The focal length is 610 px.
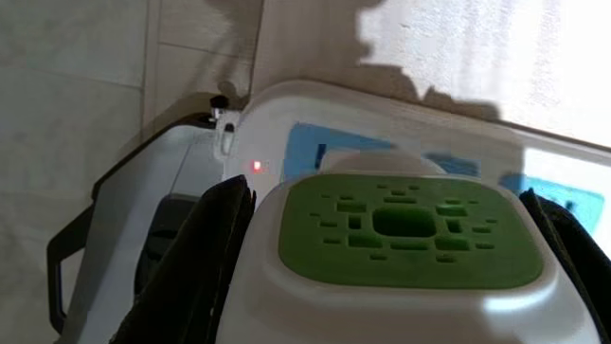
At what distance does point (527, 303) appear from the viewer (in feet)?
0.240

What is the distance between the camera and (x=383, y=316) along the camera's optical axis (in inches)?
2.81

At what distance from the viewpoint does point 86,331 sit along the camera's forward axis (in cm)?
95.7

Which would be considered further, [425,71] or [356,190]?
[425,71]

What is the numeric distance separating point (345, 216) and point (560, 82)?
0.510ft

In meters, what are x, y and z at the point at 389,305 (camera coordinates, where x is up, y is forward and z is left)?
(-0.016, 0.072, -0.010)

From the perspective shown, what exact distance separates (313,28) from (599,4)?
0.097 metres

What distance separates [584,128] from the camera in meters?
0.217

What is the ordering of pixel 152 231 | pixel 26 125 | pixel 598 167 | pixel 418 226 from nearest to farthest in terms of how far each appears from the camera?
pixel 418 226 → pixel 598 167 → pixel 152 231 → pixel 26 125

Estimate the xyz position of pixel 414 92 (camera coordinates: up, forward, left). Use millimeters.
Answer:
(28, 222, -40)

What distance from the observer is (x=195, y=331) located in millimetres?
85

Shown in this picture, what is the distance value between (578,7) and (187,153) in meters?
0.677

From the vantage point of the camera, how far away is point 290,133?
0.193 meters

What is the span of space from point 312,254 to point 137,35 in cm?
105.3

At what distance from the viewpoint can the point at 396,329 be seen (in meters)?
0.071

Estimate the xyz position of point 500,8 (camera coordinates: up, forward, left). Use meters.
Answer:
(0.055, 0.211, -0.067)

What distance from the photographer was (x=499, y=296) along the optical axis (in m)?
0.074

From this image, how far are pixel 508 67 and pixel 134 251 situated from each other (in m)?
0.768

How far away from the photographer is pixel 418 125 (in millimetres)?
190

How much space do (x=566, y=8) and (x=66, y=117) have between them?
1069mm

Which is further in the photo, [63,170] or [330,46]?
[63,170]

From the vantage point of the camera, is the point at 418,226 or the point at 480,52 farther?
the point at 480,52

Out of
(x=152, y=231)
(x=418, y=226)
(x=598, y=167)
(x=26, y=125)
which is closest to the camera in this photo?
(x=418, y=226)
